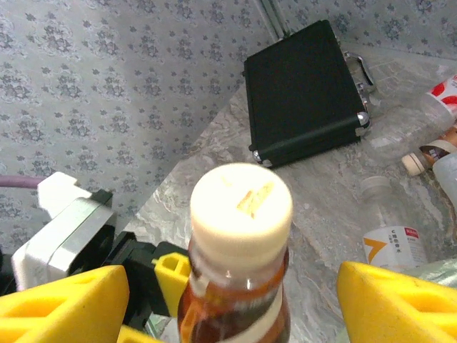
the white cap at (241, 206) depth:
8.2 centimeters.
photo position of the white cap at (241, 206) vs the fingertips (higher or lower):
Higher.
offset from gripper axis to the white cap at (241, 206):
Right: 0.3 centimeters, up: 2.8 centimeters.
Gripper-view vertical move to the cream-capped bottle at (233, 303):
Down.
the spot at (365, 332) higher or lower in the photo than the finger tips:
Lower.
